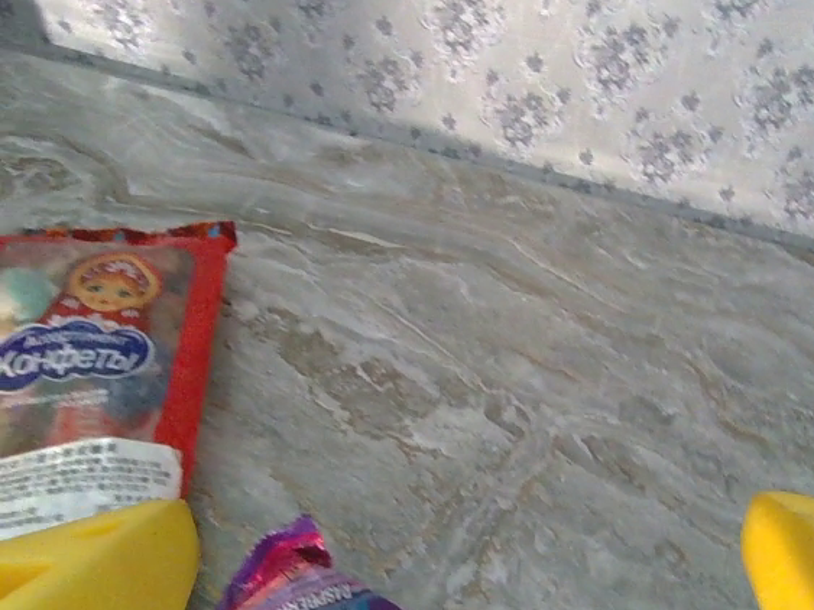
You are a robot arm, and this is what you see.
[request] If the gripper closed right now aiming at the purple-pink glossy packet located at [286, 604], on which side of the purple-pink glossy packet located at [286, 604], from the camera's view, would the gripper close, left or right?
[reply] right
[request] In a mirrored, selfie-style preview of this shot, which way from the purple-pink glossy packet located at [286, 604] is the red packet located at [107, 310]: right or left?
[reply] right
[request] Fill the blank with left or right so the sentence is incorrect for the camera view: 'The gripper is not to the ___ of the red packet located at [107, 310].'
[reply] right
